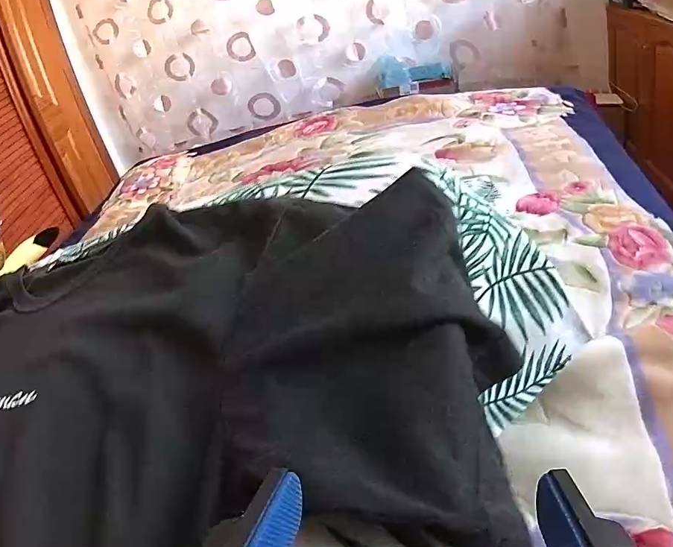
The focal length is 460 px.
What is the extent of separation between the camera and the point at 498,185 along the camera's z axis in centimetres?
82.1

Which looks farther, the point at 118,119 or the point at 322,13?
the point at 118,119

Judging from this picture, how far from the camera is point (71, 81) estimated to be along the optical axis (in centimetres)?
191.5

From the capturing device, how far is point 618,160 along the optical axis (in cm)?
83.6

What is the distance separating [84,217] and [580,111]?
1.525 m

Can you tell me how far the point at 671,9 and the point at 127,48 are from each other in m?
2.211

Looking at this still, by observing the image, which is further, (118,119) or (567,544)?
(118,119)

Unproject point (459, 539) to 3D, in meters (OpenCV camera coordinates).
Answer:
(0.034, 0.078, 0.116)

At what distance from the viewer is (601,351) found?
46.5cm

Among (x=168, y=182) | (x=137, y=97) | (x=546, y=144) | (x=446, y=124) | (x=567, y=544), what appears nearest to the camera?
(x=567, y=544)

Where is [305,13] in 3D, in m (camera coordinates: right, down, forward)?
(-0.180, -1.113, 1.751)

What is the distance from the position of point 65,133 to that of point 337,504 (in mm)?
2329

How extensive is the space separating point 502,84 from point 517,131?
3.077 ft

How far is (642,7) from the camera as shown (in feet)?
4.176

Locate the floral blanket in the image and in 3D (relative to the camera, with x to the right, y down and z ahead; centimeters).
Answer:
(631, 330), at (35.5, 5.8, 47.9)

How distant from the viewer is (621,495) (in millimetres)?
330

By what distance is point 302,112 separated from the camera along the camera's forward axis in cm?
203.1

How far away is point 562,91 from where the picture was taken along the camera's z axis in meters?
1.226
